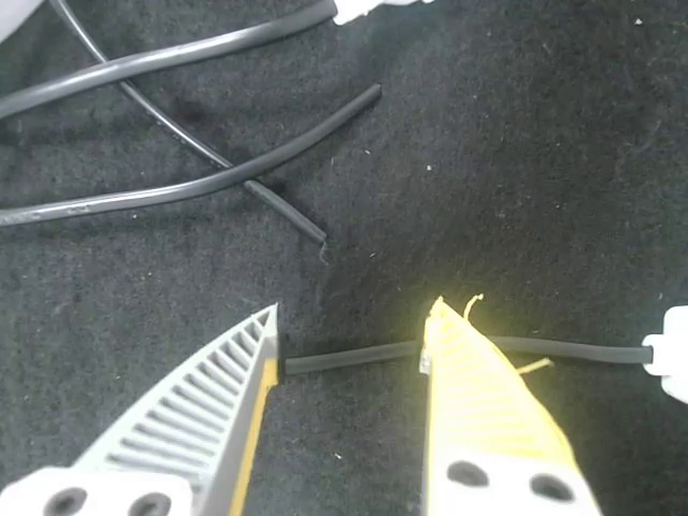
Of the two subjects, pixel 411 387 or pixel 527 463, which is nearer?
pixel 527 463

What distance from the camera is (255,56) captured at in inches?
5.97

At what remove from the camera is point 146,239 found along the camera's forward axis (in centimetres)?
15.1

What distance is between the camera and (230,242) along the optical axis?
15.1 centimetres

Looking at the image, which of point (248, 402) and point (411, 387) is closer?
point (248, 402)

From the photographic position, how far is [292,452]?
5.93 inches

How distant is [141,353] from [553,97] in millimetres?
149

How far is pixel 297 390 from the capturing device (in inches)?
5.93

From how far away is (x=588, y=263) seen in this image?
151 millimetres

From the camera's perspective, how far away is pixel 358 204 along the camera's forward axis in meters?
0.151

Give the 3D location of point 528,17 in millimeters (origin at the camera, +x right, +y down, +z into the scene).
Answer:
(61, -72, 151)

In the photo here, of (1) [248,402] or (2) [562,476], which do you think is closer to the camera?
(2) [562,476]

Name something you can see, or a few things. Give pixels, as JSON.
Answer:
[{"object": "black cable", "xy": [348, 357]}]

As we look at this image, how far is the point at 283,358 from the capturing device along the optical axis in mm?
149

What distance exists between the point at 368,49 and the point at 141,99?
2.76 inches

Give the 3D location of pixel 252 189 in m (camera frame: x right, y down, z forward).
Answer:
(-0.024, -0.019, 0.150)

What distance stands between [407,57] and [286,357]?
0.100 m
